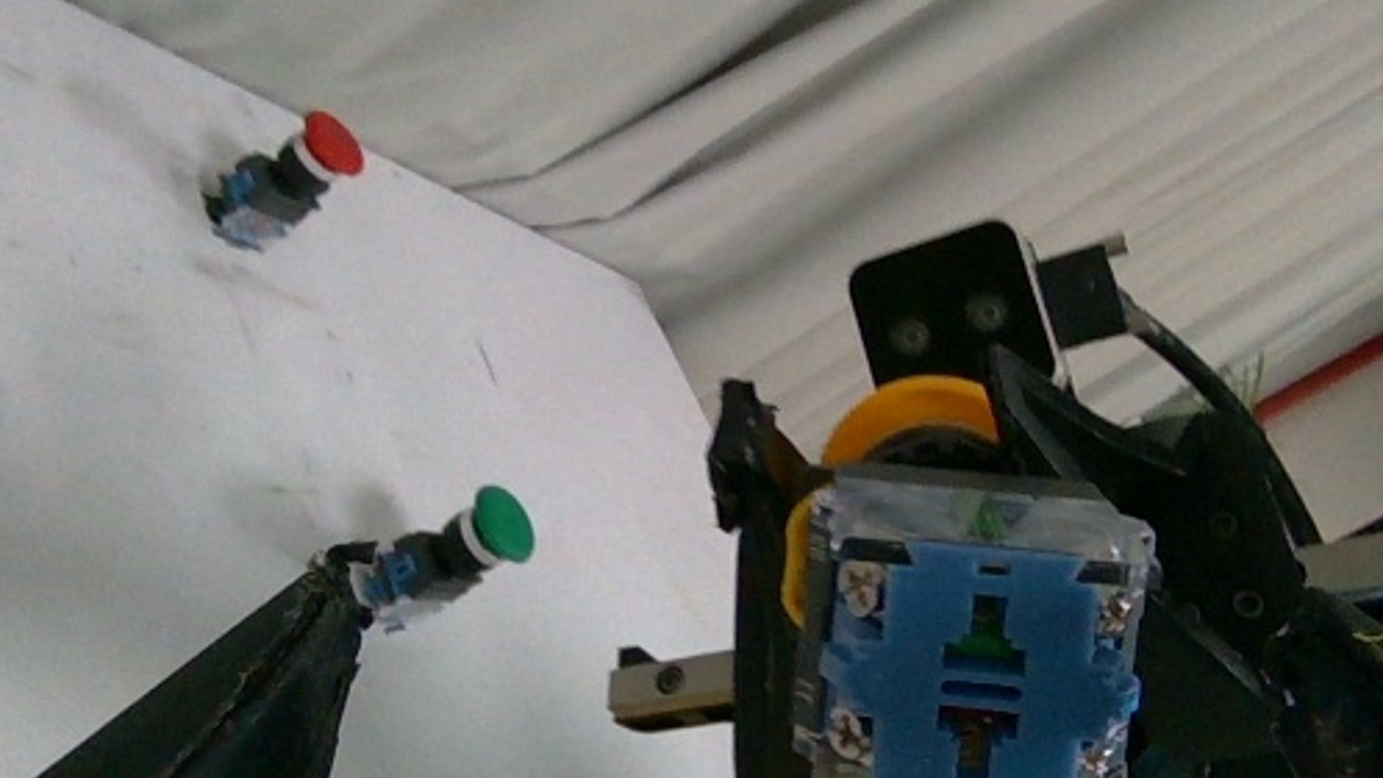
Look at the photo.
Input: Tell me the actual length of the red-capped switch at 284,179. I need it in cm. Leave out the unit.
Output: 8.3
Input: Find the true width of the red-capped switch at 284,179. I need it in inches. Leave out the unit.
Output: 1.5
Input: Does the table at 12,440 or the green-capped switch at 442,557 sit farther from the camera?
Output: green-capped switch
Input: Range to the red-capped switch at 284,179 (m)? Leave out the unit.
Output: 0.547
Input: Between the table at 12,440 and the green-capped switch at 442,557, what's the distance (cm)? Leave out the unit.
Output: 17.6
